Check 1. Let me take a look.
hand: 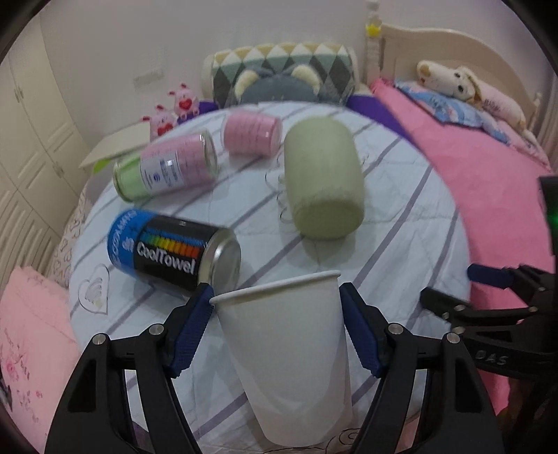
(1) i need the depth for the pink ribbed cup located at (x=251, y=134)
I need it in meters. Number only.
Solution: 0.248
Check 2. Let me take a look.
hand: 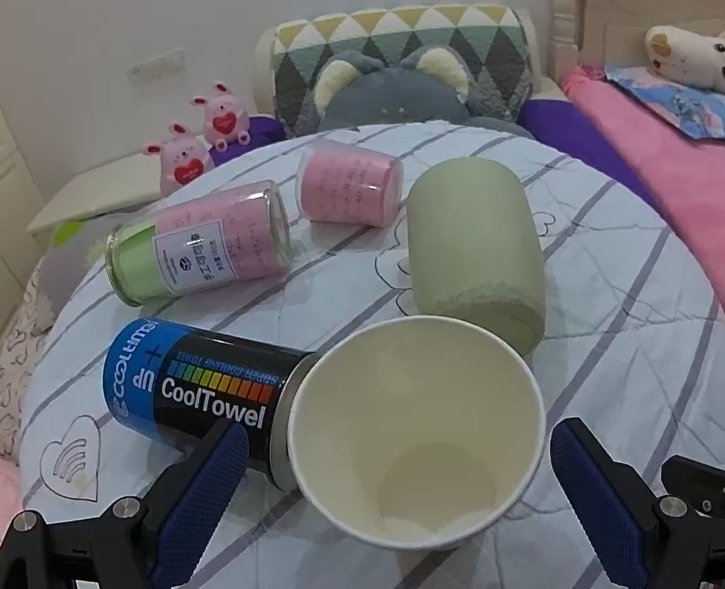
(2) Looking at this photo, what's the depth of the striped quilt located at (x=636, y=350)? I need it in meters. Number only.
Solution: 0.193
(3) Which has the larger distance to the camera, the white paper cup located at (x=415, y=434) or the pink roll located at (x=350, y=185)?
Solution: pink roll
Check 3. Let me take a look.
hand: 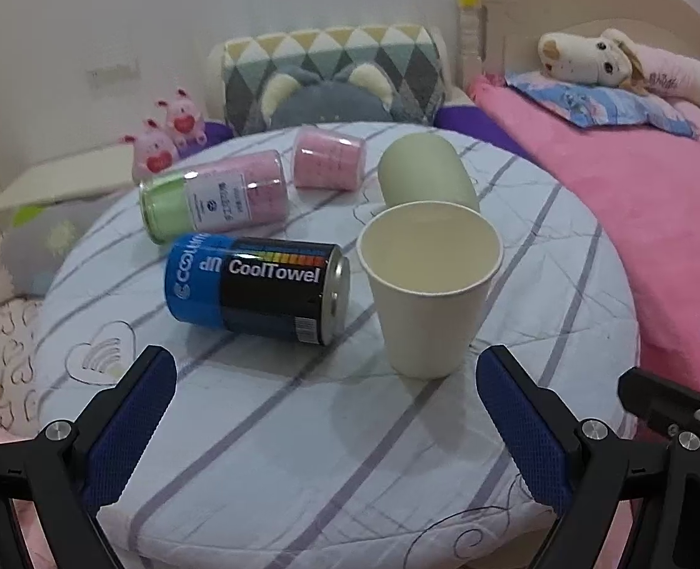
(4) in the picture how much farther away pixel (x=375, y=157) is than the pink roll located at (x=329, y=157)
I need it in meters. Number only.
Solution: 0.085
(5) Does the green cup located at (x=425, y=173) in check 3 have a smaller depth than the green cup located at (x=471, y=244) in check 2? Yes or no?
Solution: no
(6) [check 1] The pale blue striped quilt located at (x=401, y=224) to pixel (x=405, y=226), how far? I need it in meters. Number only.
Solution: 0.005
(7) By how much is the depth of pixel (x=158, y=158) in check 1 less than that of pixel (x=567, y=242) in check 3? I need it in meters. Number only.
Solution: 0.091
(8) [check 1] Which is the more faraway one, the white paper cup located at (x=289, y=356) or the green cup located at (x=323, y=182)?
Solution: green cup
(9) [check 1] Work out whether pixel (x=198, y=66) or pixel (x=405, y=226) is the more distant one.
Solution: pixel (x=198, y=66)
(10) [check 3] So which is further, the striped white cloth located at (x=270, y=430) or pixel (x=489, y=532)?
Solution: striped white cloth located at (x=270, y=430)
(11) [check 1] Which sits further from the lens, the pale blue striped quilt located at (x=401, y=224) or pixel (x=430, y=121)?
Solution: pixel (x=430, y=121)
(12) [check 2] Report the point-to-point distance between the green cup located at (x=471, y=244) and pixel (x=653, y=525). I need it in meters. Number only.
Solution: 0.150
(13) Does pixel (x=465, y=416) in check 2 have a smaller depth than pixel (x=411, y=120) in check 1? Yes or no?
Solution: yes
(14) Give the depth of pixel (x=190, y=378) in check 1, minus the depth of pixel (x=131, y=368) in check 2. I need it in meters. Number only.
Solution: -0.042
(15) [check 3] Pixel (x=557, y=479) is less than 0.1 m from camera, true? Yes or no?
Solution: yes
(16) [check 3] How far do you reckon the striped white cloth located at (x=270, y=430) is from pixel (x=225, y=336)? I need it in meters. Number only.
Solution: 0.080
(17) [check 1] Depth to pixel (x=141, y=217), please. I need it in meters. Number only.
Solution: 0.155
